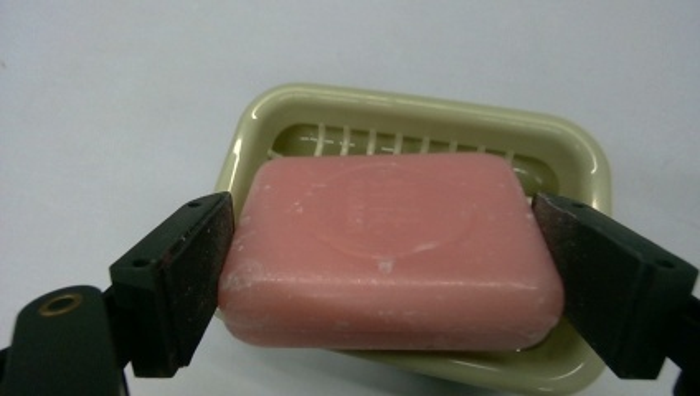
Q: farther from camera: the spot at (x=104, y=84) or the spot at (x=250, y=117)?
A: spot at (x=104, y=84)
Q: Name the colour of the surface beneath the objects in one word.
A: White
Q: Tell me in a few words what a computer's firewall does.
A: Filters network traffic
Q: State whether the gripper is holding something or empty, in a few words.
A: Holding something
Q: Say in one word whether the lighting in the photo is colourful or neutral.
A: Neutral
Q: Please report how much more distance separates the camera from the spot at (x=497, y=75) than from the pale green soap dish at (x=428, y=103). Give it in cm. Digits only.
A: 3.7
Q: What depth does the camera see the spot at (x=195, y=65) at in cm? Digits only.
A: 17.9
